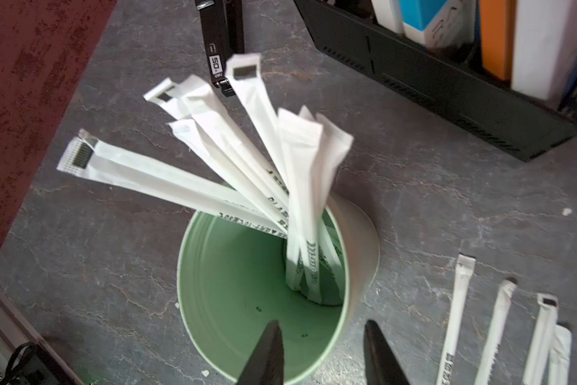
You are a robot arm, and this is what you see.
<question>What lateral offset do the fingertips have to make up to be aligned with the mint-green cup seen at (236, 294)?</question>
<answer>Left: 0.065 metres.</answer>
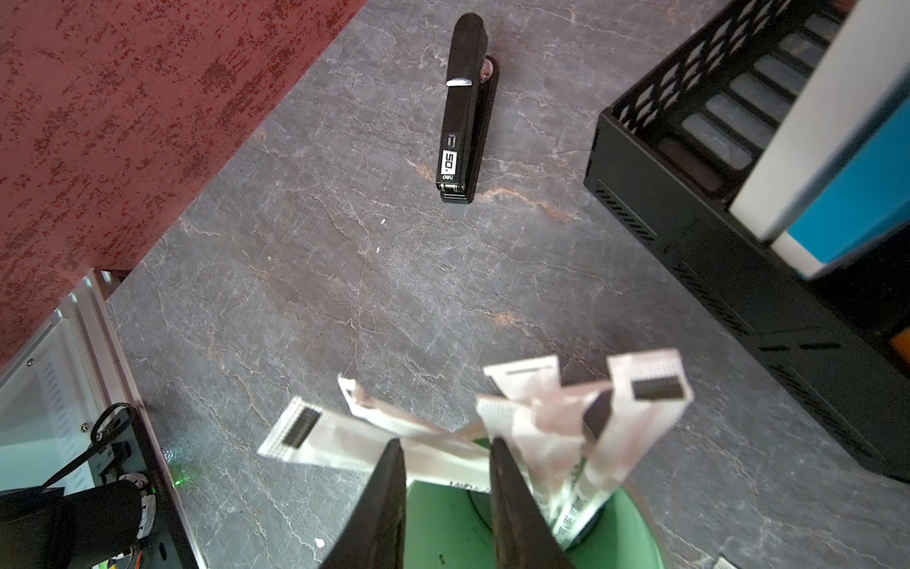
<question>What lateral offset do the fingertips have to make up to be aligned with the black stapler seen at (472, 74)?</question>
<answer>Right: 0.017 metres.</answer>
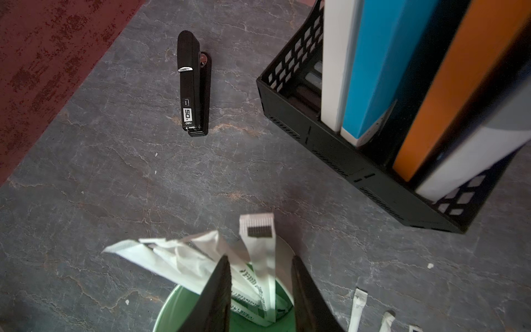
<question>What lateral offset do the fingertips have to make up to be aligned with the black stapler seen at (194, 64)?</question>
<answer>Left: 0.108 metres.</answer>
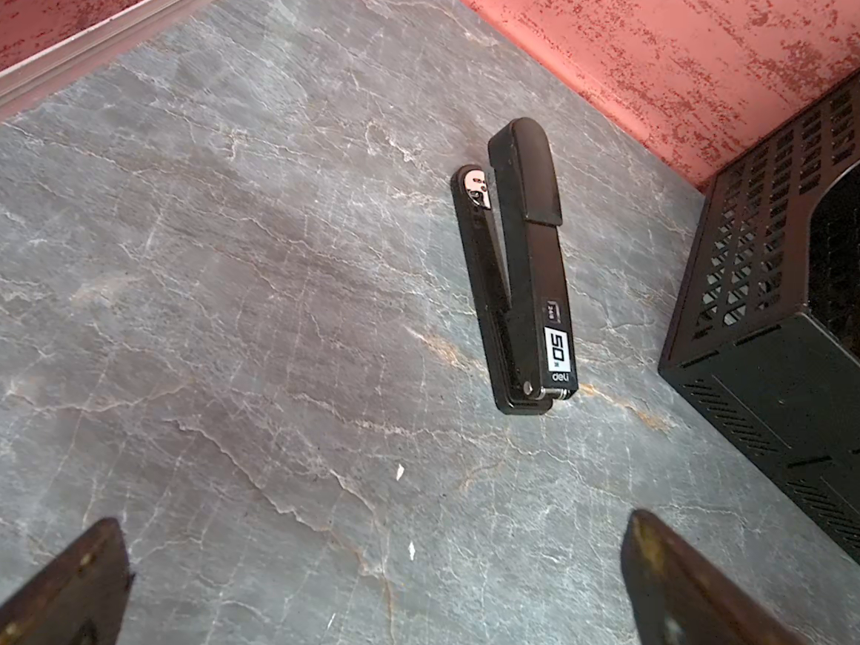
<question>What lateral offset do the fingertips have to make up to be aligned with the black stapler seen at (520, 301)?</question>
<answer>Right: 0.075 metres.</answer>
